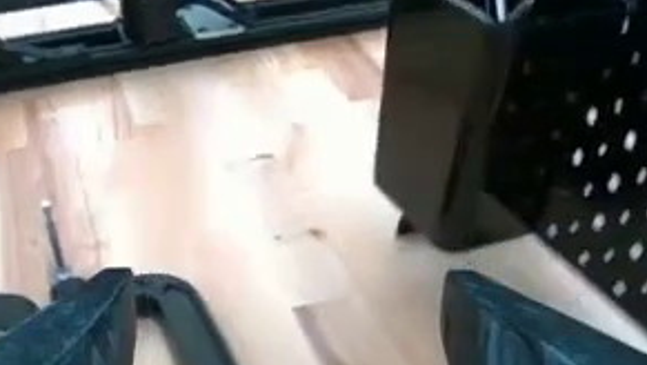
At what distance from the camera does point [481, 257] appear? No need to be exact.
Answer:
approximately 0.47 meters
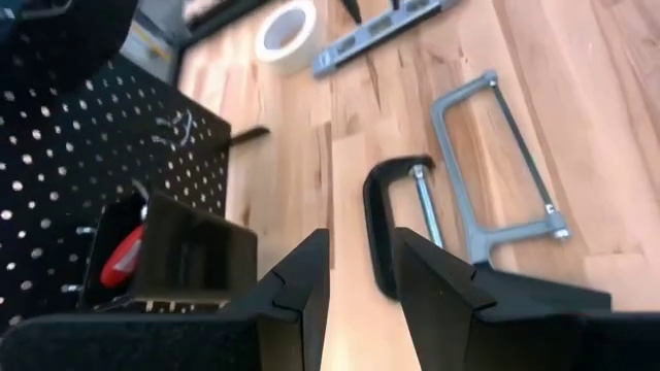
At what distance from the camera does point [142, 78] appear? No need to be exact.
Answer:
approximately 0.40 meters
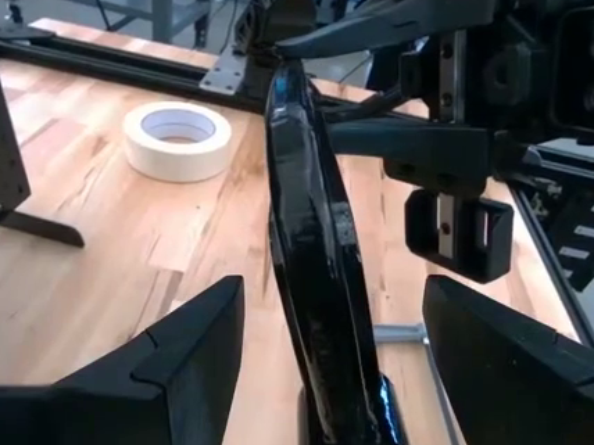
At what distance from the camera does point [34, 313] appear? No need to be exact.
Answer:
approximately 0.32 meters
